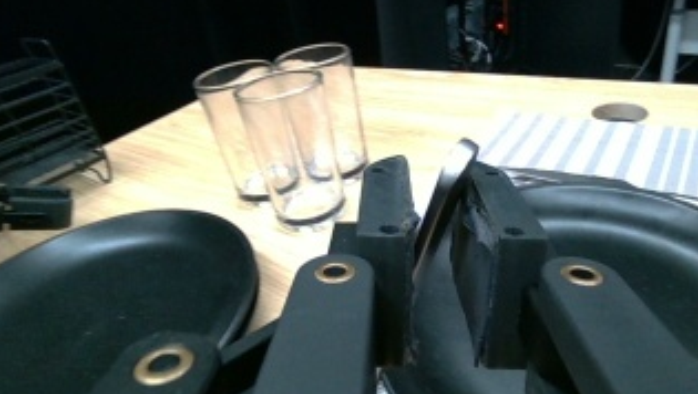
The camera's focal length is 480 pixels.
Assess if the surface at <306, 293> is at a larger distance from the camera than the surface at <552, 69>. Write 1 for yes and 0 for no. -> 0
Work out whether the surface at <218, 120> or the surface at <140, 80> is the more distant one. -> the surface at <140, 80>
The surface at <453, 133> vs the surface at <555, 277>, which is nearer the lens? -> the surface at <555, 277>
